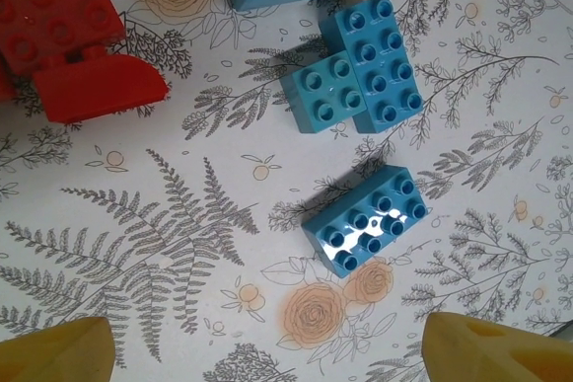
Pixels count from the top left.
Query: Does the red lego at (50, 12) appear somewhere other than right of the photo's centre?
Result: yes
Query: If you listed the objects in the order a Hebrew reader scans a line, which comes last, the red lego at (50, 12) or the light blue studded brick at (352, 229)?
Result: the red lego
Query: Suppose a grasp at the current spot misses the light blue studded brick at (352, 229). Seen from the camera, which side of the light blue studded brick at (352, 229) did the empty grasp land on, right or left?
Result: left
